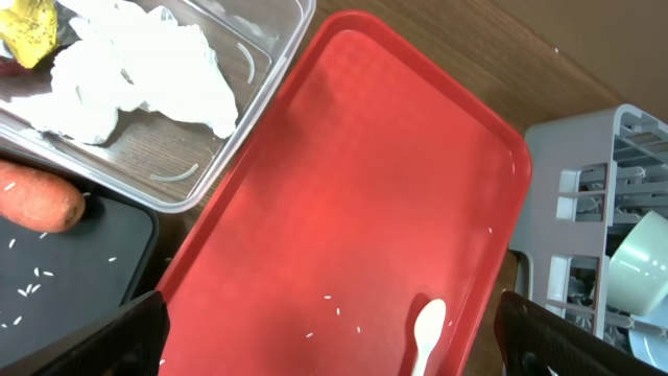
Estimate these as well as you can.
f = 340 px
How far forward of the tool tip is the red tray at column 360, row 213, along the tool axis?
22.3 centimetres
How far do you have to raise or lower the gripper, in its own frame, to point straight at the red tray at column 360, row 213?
9.9 centimetres down
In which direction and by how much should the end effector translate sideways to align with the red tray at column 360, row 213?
2.6 centimetres right
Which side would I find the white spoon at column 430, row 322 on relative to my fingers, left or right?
right
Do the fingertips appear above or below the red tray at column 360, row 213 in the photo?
below
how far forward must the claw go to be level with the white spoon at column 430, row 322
18.2 centimetres
